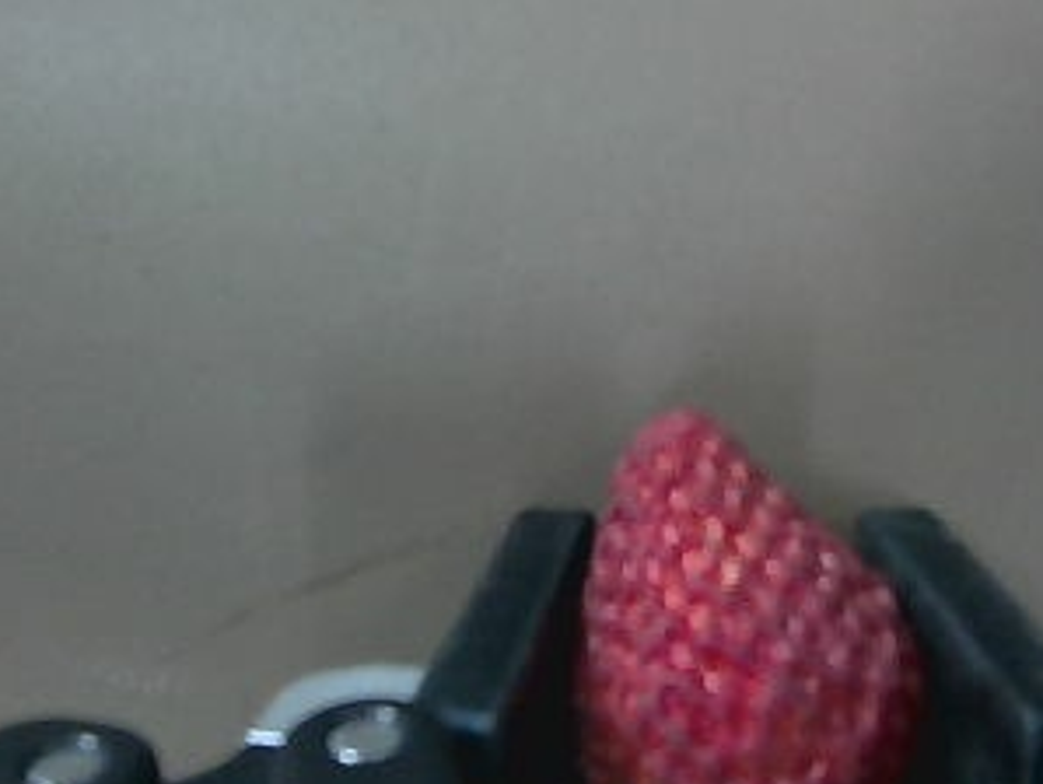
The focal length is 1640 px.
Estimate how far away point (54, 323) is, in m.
0.145
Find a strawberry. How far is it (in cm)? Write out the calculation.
Location: (747, 642)
Edge pixels: (583, 654), (922, 670)
Size in pixels = √((922 − 583)² + (670 − 654)²) = 339 px
Physical size ≈ 2.7 cm
Depth = focal length × physical size ÷ size in pixels = 1640 × 2.7 ÷ 339 = 13.1 cm
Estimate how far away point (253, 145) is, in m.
0.141
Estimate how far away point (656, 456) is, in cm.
14.1
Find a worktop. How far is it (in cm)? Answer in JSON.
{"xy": [162, 288], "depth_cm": 14.4}
